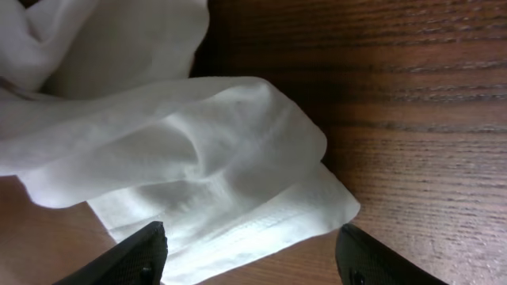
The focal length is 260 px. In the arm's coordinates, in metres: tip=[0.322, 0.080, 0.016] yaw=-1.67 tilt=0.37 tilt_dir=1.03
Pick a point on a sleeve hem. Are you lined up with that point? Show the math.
Sleeve hem: pixel (261, 214)
Where the gripper would land: (259, 221)
Error right in the picture ≈ 0.002 m
Error up in the picture ≈ 0.004 m
Picture right, in the arm's axes = (cos(yaw), sin(yaw)) = (cos(-1.67), sin(-1.67)) = (-0.099, -0.995)
Picture up, in the arm's axes = (-sin(yaw), cos(yaw)) = (0.995, -0.099)
Move = error right × picture right + error up × picture up = 0.002 × (-0.099, -0.995) + 0.004 × (0.995, -0.099) = (0.004, -0.002) m
Goal = tip + move = (0.322, 0.080) + (0.004, -0.002) = (0.326, 0.078) m
Distance to move = √(0.004² + (-0.002)²) = 0.004 m
Lined up (within 0.02 m)? 0.004 < 0.02, so yes
